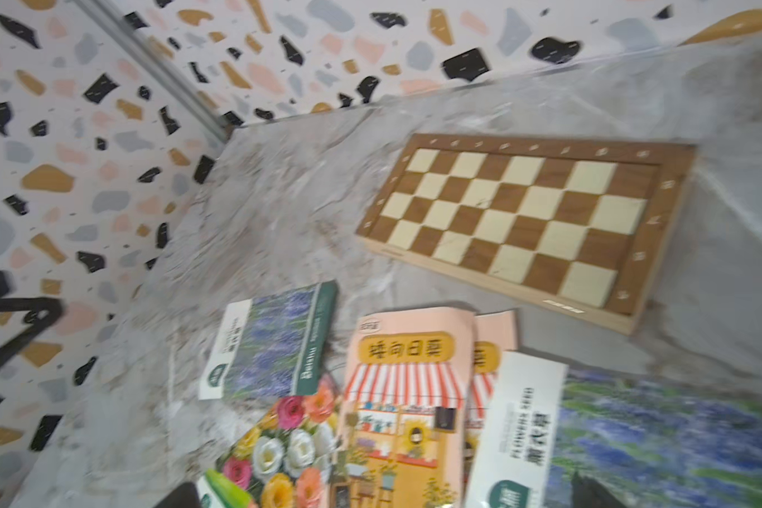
**Toward which side of the photo does the wooden chessboard at (538, 218) have to be moved to sit in line with the gripper?**
left

**To put the flower packet at (393, 494) where the mixed-flower packet at (263, 485) is, should it go right or left in the photo?**
left

**In this photo, which way must the wooden chessboard at (538, 218) travel vertically to reach the flower packet at (393, 494): up or down?**
down

**The mixed-flower packet at (263, 485) stays where it is. Does the wooden chessboard at (538, 218) need to move up or down in the image to get there?**
down

**Advancing 10 centimetres: do the gripper fingertips pass the mixed-flower packet at (263, 485)?**
No.

